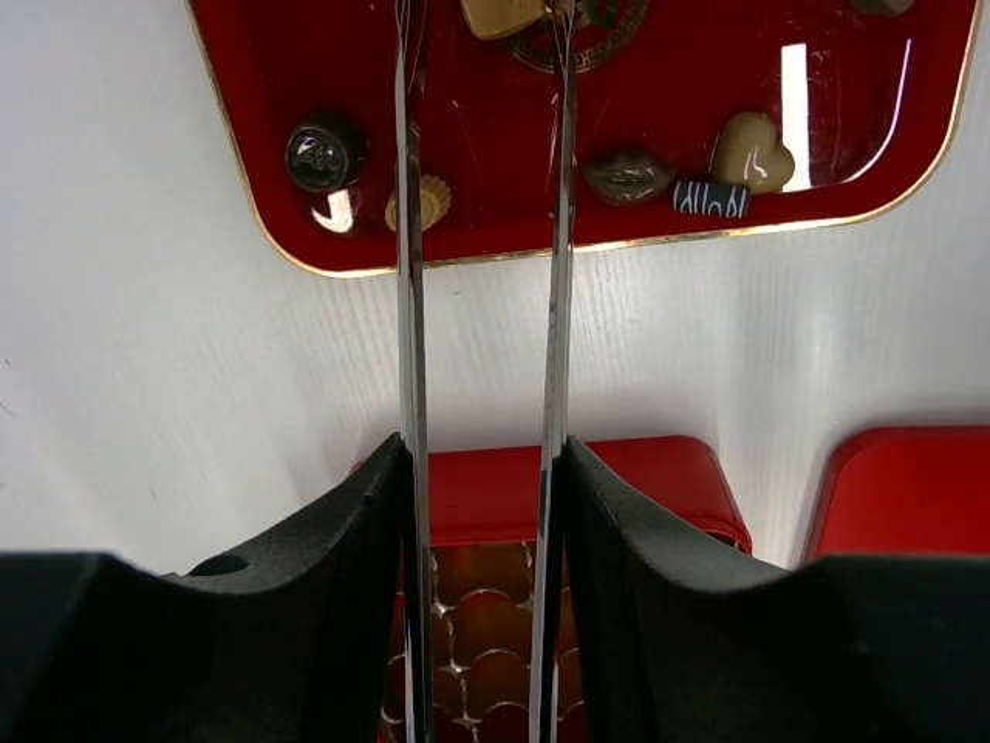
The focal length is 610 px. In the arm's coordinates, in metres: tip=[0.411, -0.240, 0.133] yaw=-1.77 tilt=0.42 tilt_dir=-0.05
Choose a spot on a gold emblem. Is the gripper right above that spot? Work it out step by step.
Gold emblem: at (604, 31)
Spot straight below the gripper: (503, 296)
Error right in the picture: about 0.033 m
Error up in the picture: about 0.096 m
Picture right, in the arm's axes = (cos(yaw), sin(yaw)) = (cos(-1.77), sin(-1.77)) = (-0.198, -0.980)
Picture up, in the arm's axes = (-sin(yaw), cos(yaw)) = (0.980, -0.198)
Move = error right * picture right + error up * picture up = 0.033 * (-0.198, -0.980) + 0.096 * (0.980, -0.198) = (0.088, -0.051) m
Target = tip + move = (0.411, -0.240) + (0.088, -0.051) = (0.499, -0.291) m
Distance to move = sqrt(0.088^2 + (-0.051)^2) = 0.102 m
Lined up (within 0.02 m)? 0.102 >= 0.02, so no
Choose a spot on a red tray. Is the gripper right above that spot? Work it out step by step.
Red tray: at (867, 140)
Spot straight below the gripper: (503, 296)
Error right in the picture: about 0.128 m
Error up in the picture: about 0.064 m
Picture right, in the arm's axes = (cos(yaw), sin(yaw)) = (cos(-1.77), sin(-1.77)) = (-0.198, -0.980)
Picture up, in the arm's axes = (-sin(yaw), cos(yaw)) = (0.980, -0.198)
Move = error right * picture right + error up * picture up = 0.128 * (-0.198, -0.980) + 0.064 * (0.980, -0.198) = (0.037, -0.138) m
Target = tip + move = (0.411, -0.240) + (0.037, -0.138) = (0.448, -0.378) m
Distance to move = sqrt(0.037^2 + (-0.138)^2) = 0.143 m
Lined up (within 0.02 m)? 0.143 >= 0.02, so no
